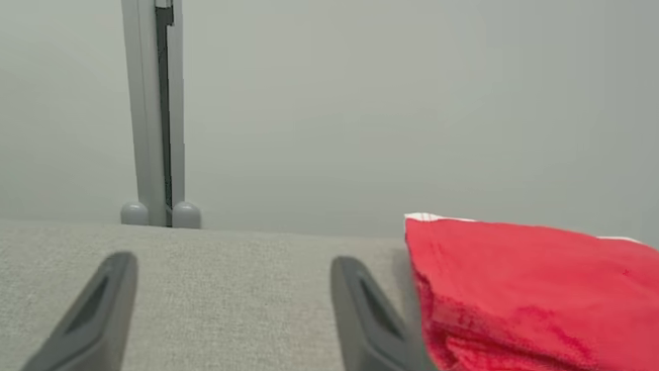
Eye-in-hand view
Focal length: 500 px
Does the grey post at <152, 57> sit beyond the 1000 millimetres mark from the camera? Answer: No
How far is the grey post at <152, 57> away from point <52, 153>? Answer: Roughly 182 millimetres
What is the distance between the camera and point <427, 55>? Answer: Roughly 597 millimetres
How far back from the lens is point <564, 15>? Answer: Roughly 594 millimetres
